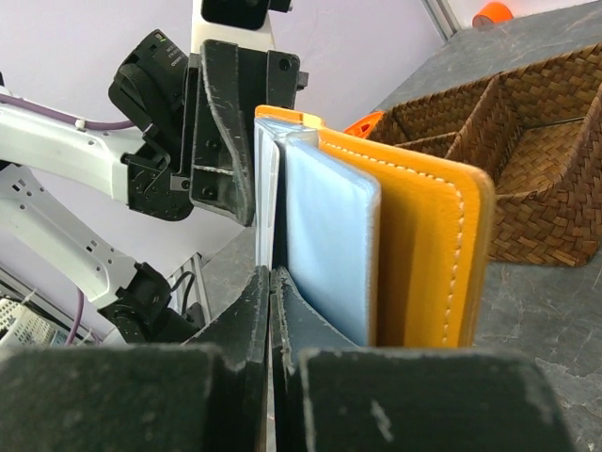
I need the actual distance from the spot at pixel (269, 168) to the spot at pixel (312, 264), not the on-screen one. From the spot at pixel (269, 168) to the spot at pixel (312, 264) it is 3.8 cm.
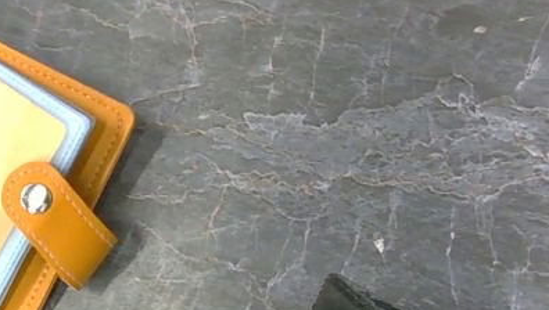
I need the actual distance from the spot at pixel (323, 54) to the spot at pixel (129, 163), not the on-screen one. From the spot at pixel (323, 54) to the spot at pixel (129, 163) it is 7.6 cm.
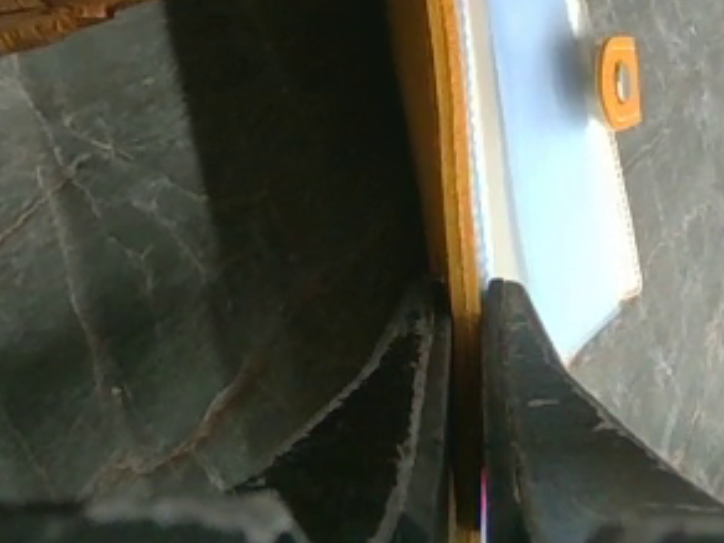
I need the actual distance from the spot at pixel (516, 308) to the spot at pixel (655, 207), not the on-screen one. From the spot at pixel (516, 308) to the spot at pixel (655, 207) it is 19.4 cm.
